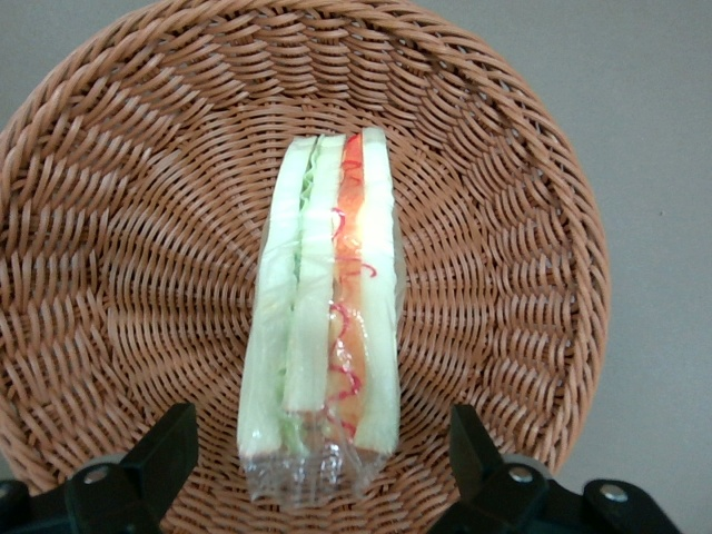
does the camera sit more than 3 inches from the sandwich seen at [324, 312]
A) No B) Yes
B
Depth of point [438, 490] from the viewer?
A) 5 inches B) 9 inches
B
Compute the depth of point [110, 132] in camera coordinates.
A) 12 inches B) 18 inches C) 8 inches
C
